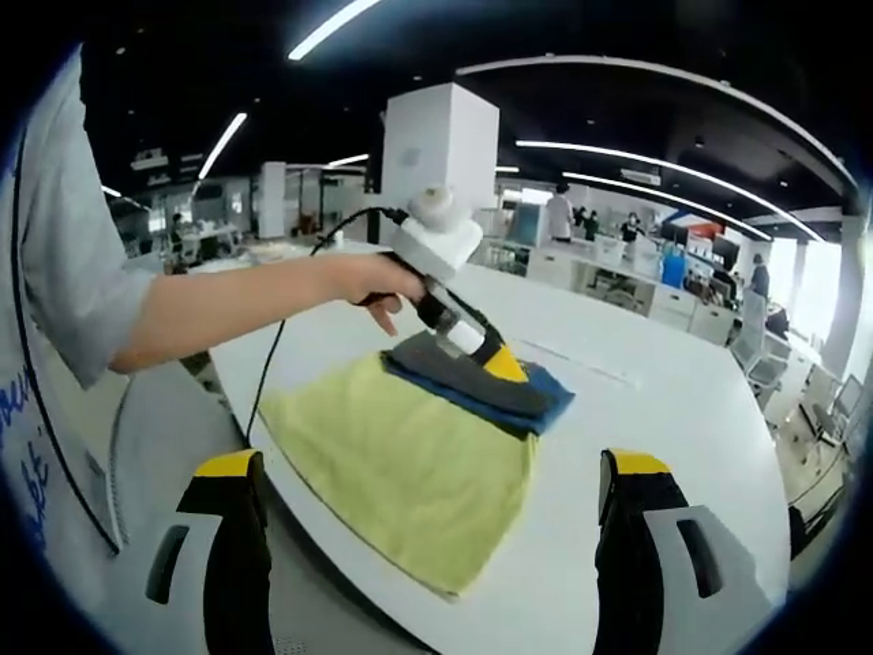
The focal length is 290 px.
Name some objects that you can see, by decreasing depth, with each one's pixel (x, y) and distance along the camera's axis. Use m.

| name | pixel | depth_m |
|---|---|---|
| white office chair | [190, 249] | 3.565 |
| white cabinet | [558, 270] | 2.333 |
| white cabinet | [674, 307] | 1.679 |
| dark gray cloth | [420, 354] | 0.542 |
| yellow-green cloth | [433, 486] | 0.290 |

